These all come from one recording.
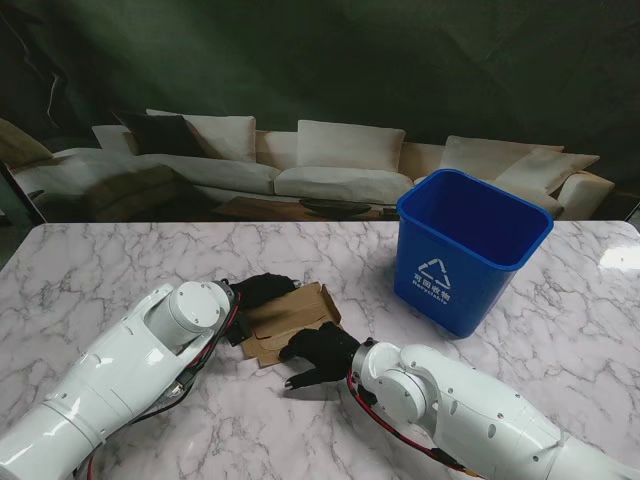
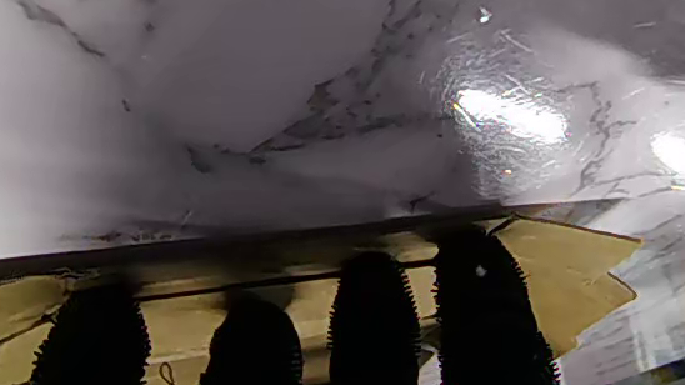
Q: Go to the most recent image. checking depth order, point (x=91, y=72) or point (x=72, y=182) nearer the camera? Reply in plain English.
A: Point (x=91, y=72) is nearer the lens.
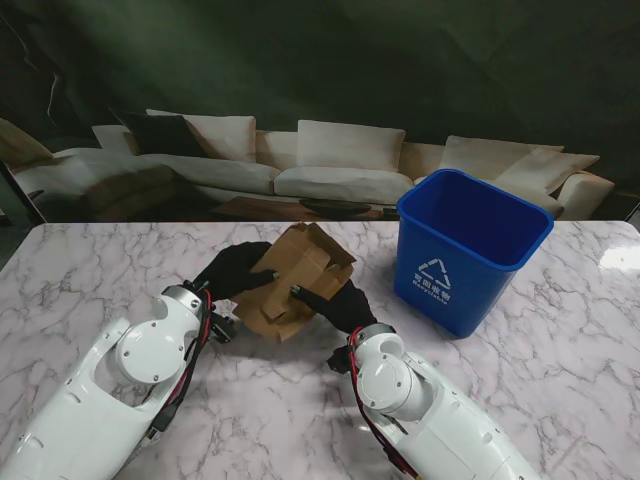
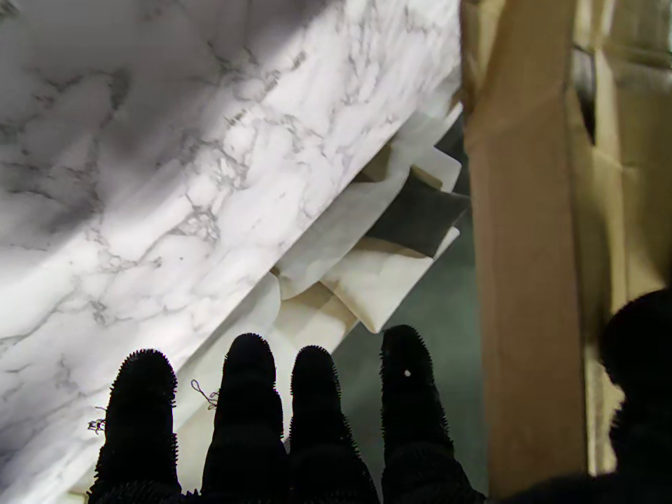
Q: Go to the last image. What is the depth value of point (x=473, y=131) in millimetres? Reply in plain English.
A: Close to 152 mm.
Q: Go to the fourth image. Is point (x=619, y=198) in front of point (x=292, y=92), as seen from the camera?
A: yes
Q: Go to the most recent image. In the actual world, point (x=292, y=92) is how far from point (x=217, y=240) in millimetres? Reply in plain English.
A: It comes to 121 mm.
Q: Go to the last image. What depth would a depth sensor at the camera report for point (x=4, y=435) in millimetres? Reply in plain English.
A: It's about 208 mm away.
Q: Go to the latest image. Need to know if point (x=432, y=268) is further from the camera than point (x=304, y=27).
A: yes
